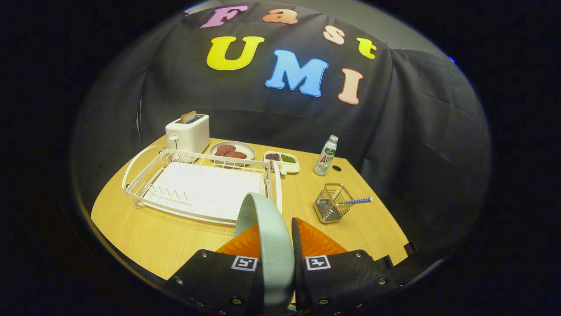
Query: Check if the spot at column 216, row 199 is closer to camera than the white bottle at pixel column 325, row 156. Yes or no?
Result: Yes.
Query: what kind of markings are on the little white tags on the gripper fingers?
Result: black and white square marker patterns
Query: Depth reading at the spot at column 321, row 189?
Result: 538 millimetres.
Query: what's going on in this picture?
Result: a gripper is holding something pale green over a wooden table set with kitchen things, with colourful letters on a black cloth behind it.
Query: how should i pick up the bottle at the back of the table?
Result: grip it around the middle of its body and keep it upright as you lift.
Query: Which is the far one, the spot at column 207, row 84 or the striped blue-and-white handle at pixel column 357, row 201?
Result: The spot at column 207, row 84.
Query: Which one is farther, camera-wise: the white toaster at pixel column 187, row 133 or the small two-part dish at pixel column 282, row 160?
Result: The small two-part dish.
